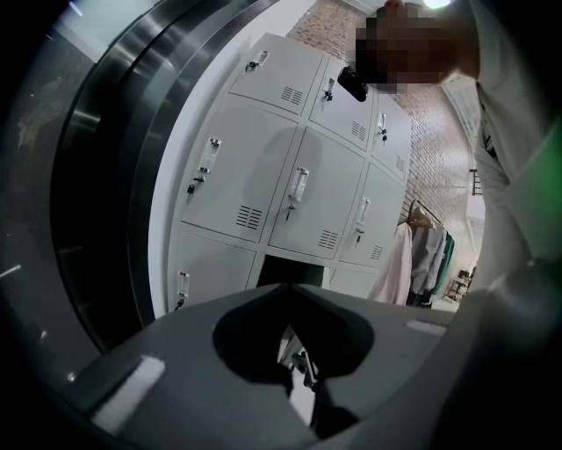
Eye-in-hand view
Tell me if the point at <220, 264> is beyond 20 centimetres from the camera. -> Yes.
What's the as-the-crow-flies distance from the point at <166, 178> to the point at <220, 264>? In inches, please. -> Around 11.8 inches.
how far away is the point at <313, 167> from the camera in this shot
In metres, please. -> It's 0.406 metres away.
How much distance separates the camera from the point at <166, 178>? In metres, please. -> Looks like 0.292 metres.
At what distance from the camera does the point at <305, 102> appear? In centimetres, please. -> It's roughly 35.9 centimetres from the lens.
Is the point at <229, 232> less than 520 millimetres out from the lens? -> Yes.
